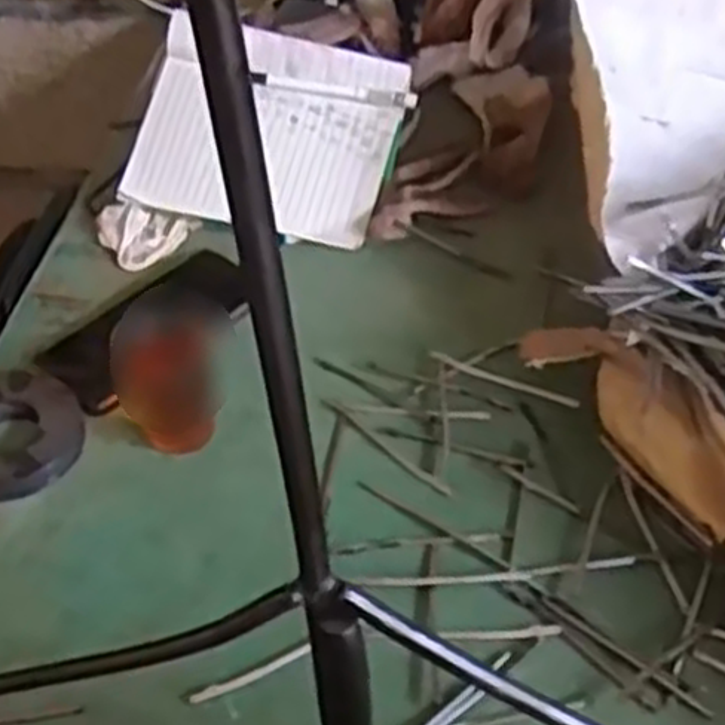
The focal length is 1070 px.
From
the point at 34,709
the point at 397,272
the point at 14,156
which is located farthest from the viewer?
the point at 14,156

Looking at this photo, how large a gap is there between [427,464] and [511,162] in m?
0.320

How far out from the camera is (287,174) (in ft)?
2.768

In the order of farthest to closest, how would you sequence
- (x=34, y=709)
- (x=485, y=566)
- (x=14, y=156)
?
(x=14, y=156) → (x=485, y=566) → (x=34, y=709)

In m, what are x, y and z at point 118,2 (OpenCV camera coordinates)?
(-0.281, -0.413, 1.235)

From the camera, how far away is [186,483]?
0.668 m

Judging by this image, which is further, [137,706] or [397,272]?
[397,272]

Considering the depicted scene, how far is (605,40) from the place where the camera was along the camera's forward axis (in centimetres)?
87.4

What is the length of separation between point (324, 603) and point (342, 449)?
0.349 m

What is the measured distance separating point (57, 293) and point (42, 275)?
24 millimetres

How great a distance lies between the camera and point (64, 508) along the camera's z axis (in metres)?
0.642

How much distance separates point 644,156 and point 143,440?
1.425 ft

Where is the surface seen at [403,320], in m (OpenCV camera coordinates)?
(0.029, -0.030, 0.752)

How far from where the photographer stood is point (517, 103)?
0.903m

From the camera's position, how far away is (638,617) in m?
0.571

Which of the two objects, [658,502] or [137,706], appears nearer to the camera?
[137,706]

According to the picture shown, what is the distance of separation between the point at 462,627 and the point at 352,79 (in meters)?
0.485

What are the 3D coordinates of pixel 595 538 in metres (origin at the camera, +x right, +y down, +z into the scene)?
(0.133, 0.101, 0.610)

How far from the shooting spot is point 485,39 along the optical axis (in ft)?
3.168

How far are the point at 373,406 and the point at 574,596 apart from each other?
0.187 meters

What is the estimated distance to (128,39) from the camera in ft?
4.060

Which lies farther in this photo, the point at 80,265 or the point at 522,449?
the point at 80,265

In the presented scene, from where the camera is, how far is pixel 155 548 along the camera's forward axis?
2.085 ft
